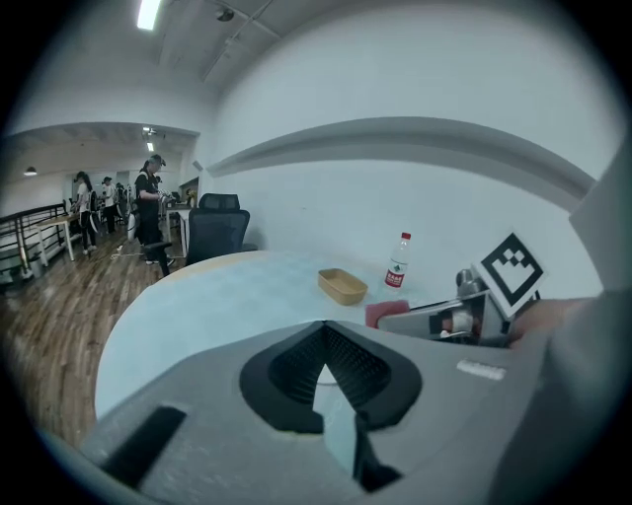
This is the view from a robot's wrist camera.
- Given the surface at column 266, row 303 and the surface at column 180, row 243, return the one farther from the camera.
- the surface at column 180, row 243
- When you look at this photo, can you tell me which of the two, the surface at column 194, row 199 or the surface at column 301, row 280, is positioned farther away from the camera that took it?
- the surface at column 194, row 199
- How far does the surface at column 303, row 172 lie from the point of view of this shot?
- 100.4 centimetres
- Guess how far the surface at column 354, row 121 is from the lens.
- 60.0 centimetres
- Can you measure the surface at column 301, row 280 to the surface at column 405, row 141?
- 85.2 centimetres
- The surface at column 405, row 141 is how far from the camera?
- 60.2 centimetres
